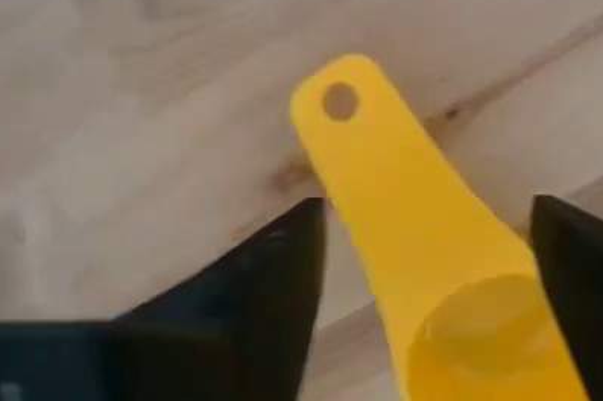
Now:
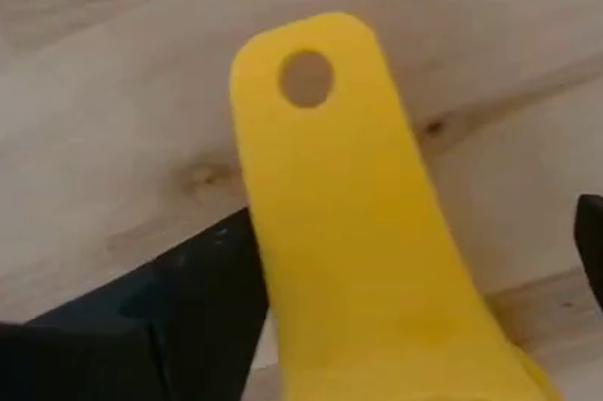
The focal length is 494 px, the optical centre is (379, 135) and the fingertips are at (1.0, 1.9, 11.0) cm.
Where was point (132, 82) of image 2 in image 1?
[234, 120]
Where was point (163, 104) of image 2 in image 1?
[257, 131]
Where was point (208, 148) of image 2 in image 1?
[294, 156]
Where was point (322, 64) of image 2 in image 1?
[350, 90]
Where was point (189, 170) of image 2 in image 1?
[284, 174]
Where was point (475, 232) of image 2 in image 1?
[494, 181]
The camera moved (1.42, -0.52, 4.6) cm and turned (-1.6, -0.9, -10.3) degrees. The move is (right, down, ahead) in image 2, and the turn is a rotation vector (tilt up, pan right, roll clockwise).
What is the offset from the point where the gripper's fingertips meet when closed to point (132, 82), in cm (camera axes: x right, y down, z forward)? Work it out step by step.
In image 1: (234, 120)
Lens distortion: small
Corrected for the turn = (234, 120) rotated by (1.6, 0.9, 10.3) degrees = (248, 81)
Shift in x = 248 - 132 = 116 px
Pixels from centre = 248 - 379 = -131 px
Depth = (focal length * move right - pixels from centre * move ahead) / shift = (494 * 1.42 - (-131) * 4.6) / 116 = (701.48 - (-602.6)) / 116 = 1304.08 / 116 = 11.2 cm
Right of the camera = (x - centre x) * depth / focal length = (132 - 379) * 11.2 / 494 = -5.6 cm
Down from the camera = (y - centre y) * depth / focal length = (82 - 135) * 11.2 / 494 = -1.2 cm
From the fingertips = (right, down, depth) - fingertips = (-5.6, -1.2, 11.2) - (1.0, 1.9, 11.0) = (-6.6, -3.1, 0.2) cm
Between the fingers? no
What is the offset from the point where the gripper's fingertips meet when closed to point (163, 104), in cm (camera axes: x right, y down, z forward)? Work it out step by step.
In image 1: (257, 131)
Lens distortion: small
Corrected for the turn = (257, 131) rotated by (1.6, 0.9, 10.3) degrees = (269, 96)
Shift in x = 269 - 163 = 106 px
Pixels from centre = 269 - 379 = -110 px
Depth = (focal length * move right - pixels from centre * move ahead) / shift = (494 * 1.42 - (-110) * 4.6) / 106 = (701.48 - (-506)) / 106 = 1207.48 / 106 = 11.4 cm
Right of the camera = (x - centre x) * depth / focal length = (163 - 379) * 11.4 / 494 = -5.0 cm
Down from the camera = (y - centre y) * depth / focal length = (104 - 135) * 11.4 / 494 = -0.7 cm
From the fingertips = (right, down, depth) - fingertips = (-5.0, -0.7, 11.4) - (1.0, 1.9, 11.0) = (-6.0, -2.6, 0.4) cm
Between the fingers? no
